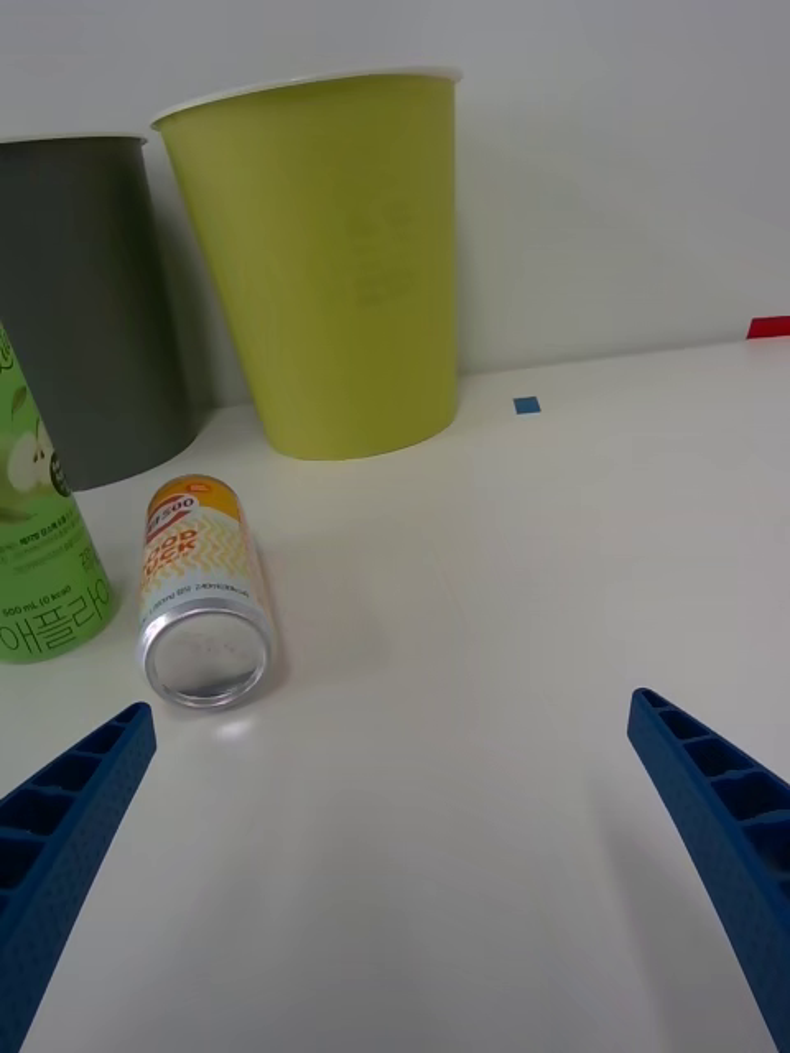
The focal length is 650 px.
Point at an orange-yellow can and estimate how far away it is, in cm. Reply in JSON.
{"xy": [204, 604], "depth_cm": 23.9}
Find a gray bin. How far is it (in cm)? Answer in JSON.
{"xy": [83, 298], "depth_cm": 43.8}
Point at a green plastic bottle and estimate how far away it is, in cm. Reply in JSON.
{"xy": [53, 586], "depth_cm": 29.4}
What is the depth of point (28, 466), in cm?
27.7
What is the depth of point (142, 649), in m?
0.239
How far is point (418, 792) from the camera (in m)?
0.212
